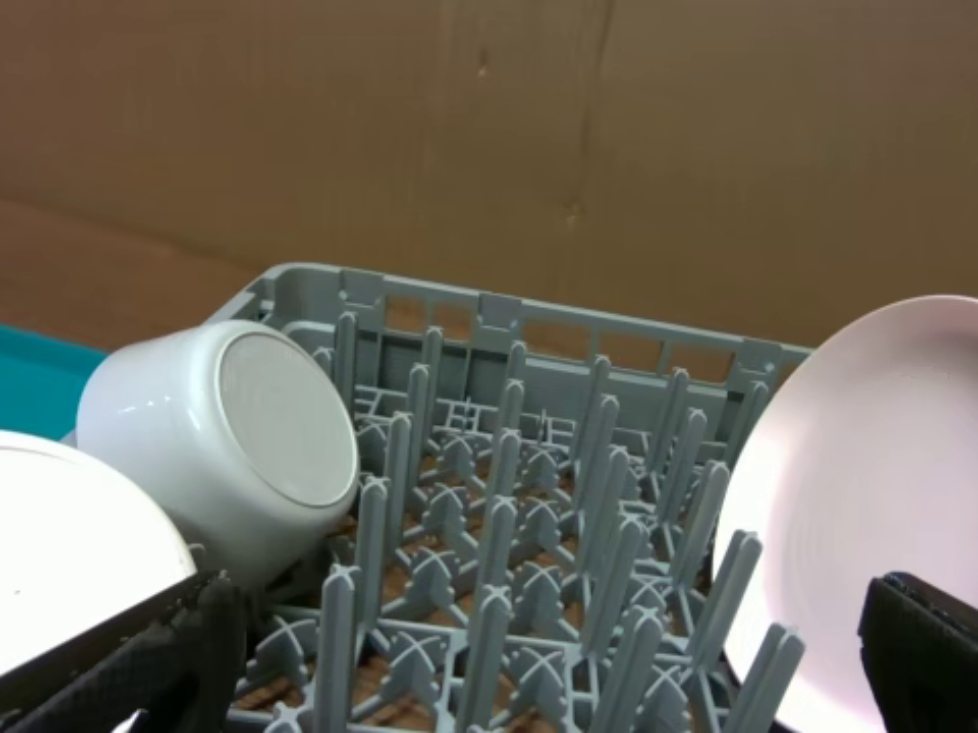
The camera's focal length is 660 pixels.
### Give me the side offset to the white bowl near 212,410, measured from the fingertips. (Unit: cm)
left by 12.4 centimetres

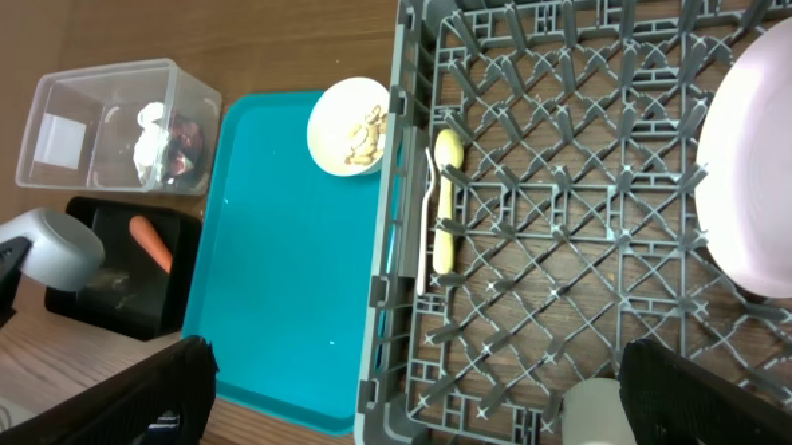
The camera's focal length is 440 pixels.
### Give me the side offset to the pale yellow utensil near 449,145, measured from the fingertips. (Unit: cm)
right by 3.2 centimetres

